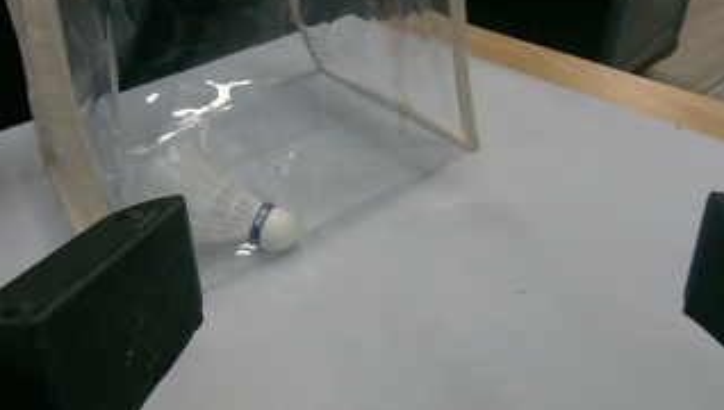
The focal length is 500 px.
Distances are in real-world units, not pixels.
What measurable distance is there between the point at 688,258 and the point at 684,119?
0.193 metres

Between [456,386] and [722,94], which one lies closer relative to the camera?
[456,386]

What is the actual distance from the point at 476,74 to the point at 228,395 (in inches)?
13.33

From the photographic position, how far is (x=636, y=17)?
1.523m

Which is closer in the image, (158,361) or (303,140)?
(158,361)

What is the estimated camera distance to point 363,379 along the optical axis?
22.2 cm

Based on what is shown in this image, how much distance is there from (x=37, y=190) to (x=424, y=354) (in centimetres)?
31.3

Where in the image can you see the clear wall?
(267, 119)

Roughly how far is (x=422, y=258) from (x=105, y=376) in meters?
0.219

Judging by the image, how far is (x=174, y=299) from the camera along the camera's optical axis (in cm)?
8.4

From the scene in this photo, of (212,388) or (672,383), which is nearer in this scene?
(672,383)

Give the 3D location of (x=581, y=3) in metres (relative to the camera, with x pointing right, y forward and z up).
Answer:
(0.637, 1.393, 0.584)

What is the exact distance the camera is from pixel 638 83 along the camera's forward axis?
0.440 m

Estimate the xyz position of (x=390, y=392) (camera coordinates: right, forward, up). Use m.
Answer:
(0.013, 0.215, -0.083)

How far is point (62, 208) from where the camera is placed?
0.357m

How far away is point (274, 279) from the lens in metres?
0.278

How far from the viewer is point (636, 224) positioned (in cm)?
27.3

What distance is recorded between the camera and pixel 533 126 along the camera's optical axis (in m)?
0.365
